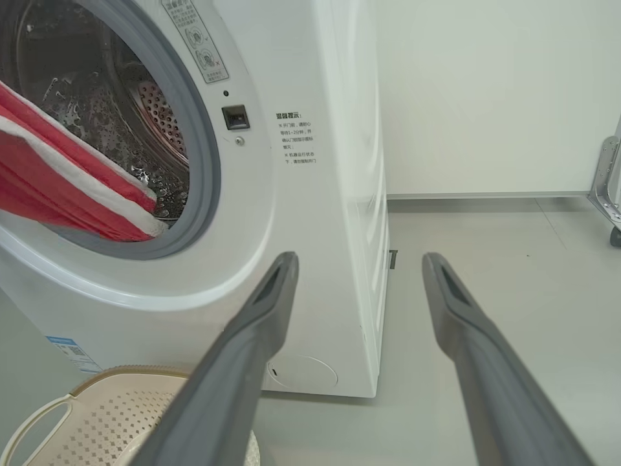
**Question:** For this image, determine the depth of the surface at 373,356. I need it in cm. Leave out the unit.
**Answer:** 44.6

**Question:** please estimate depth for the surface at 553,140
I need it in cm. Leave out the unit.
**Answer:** 70.7

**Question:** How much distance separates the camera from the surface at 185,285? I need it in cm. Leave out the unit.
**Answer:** 42.7

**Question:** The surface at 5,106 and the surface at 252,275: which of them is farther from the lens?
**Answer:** surface at 252,275

